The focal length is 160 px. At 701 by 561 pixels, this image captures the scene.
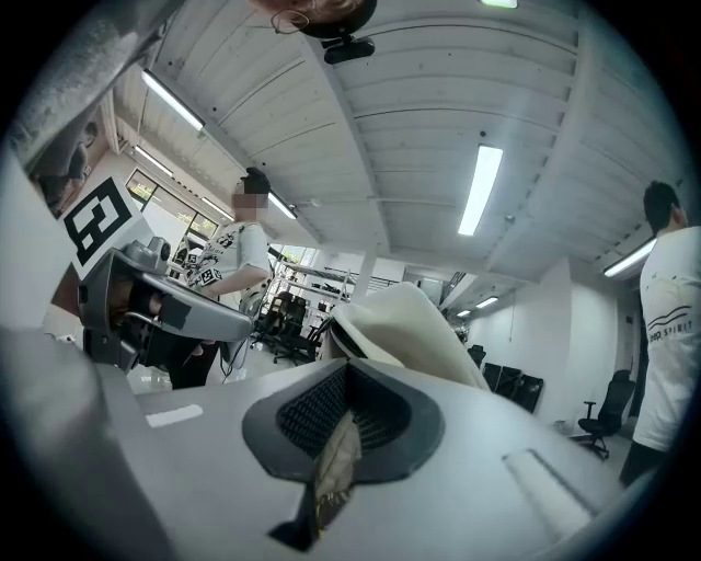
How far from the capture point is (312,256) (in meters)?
4.57

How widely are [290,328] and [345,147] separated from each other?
2.80 m

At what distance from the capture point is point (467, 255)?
2842 millimetres

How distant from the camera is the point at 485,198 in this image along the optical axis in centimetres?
119.4

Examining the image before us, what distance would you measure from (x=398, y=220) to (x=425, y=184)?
914 millimetres

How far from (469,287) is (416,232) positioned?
2.07 metres

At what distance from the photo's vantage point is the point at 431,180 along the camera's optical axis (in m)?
1.71

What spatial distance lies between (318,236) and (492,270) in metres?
3.94

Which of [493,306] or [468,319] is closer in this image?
[493,306]

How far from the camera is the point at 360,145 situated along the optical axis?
4.900 ft

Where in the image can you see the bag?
(405, 319)

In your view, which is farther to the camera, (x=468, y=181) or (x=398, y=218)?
(x=398, y=218)

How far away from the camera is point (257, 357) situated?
2340mm

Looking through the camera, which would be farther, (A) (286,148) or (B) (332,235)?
(B) (332,235)

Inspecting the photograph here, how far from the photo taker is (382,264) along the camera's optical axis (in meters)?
5.05

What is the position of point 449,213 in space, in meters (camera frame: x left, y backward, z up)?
(-1.452, -2.072, 0.939)

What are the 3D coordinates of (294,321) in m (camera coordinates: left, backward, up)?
(0.986, -2.842, -0.782)

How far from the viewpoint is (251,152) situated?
198.3 cm
